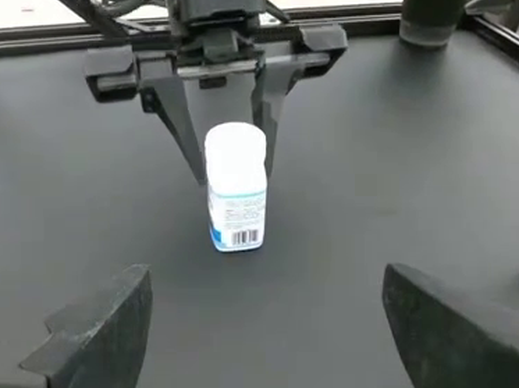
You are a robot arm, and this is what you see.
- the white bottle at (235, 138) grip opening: 1.5 inches
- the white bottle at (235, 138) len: 3.6 inches
